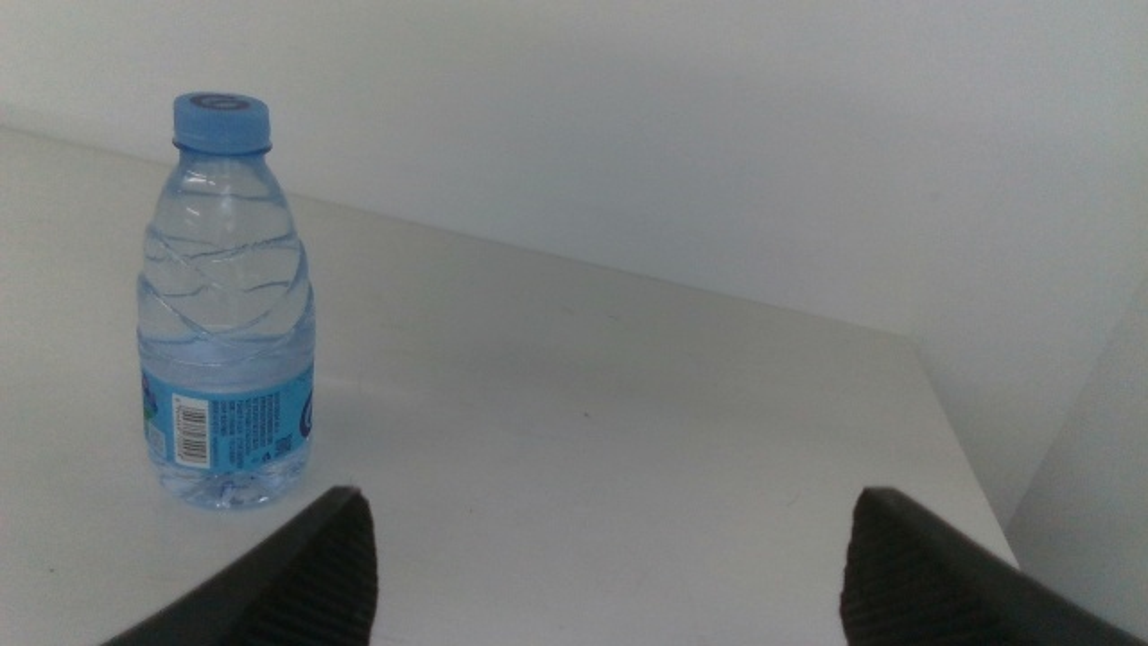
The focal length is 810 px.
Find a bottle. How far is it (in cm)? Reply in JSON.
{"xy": [225, 296], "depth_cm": 30.4}
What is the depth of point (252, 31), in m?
0.614
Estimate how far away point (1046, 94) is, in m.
0.563
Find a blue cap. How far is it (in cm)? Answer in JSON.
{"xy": [221, 119], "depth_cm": 28.4}
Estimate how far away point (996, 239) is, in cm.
61.3
